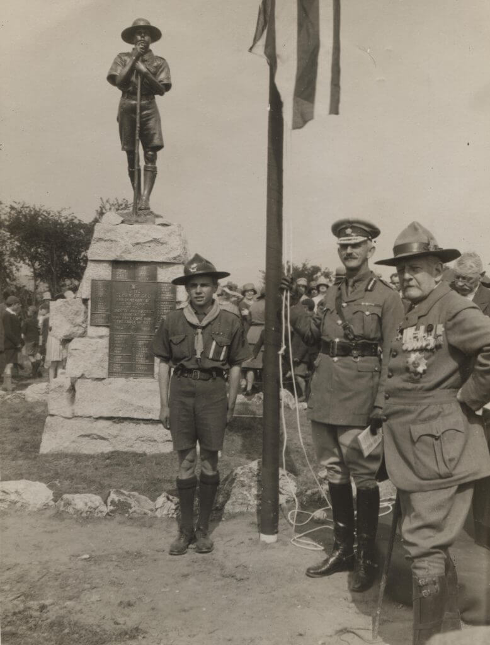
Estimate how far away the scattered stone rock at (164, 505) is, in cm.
499.6
